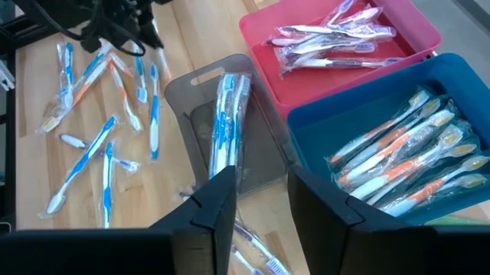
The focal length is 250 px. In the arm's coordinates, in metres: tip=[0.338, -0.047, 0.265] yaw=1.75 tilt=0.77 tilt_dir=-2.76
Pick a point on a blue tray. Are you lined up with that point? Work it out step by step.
Blue tray: pixel (307, 134)
Spot straight below the gripper: (289, 218)
Offset right in the image ≈ 0.036 m
Offset up in the image ≈ 0.126 m
Image right, in the arm's axes = (cos(yaw), sin(yaw)) = (cos(1.75), sin(1.75)) = (-0.178, 0.984)
Image up, in the arm's axes = (-sin(yaw), cos(yaw)) = (-0.984, -0.178)
Move = offset right × image right + offset up × image up = 0.036 × (-0.178, 0.984) + 0.126 × (-0.984, -0.178) = (-0.130, 0.013) m
Target = tip + move = (0.338, -0.047) + (-0.130, 0.013) = (0.208, -0.034) m
Distance to move = √((-0.130)² + 0.013²) = 0.131 m
Lined up (within 0.02 m)? 0.131 ≥ 0.02, so no
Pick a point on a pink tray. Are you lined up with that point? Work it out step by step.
Pink tray: pixel (417, 34)
Spot straight below the gripper: (289, 218)
Offset right in the image ≈ 0.214 m
Offset up in the image ≈ 0.263 m
Image right, in the arm's axes = (cos(yaw), sin(yaw)) = (cos(1.75), sin(1.75)) = (-0.178, 0.984)
Image up, in the arm's axes = (-sin(yaw), cos(yaw)) = (-0.984, -0.178)
Move = offset right × image right + offset up × image up = 0.214 × (-0.178, 0.984) + 0.263 × (-0.984, -0.178) = (-0.297, 0.164) m
Target = tip + move = (0.338, -0.047) + (-0.297, 0.164) = (0.041, 0.117) m
Distance to move = √((-0.297)² + 0.164²) = 0.339 m
Lined up (within 0.02 m)? 0.339 ≥ 0.02, so no
